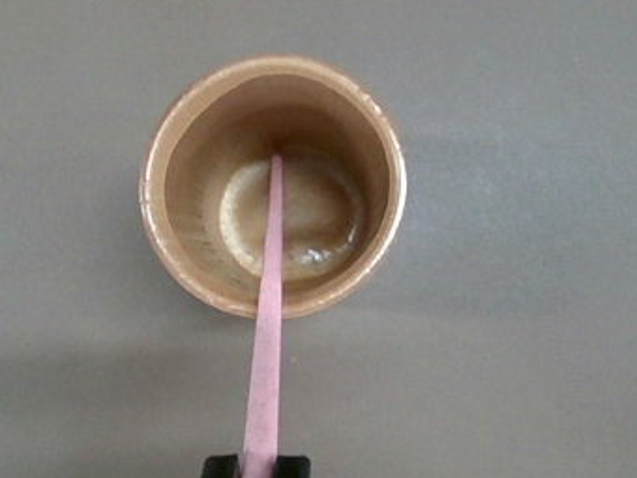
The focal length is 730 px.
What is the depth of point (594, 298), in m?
0.34
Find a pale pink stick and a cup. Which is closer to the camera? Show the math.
Pale pink stick: pixel (259, 447), depth ≈ 15.9 cm
Cup: pixel (259, 107), depth ≈ 25.2 cm
Depths: 15.9 < 25.2
Answer: pale pink stick
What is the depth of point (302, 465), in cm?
15.5
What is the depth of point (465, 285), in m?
0.34
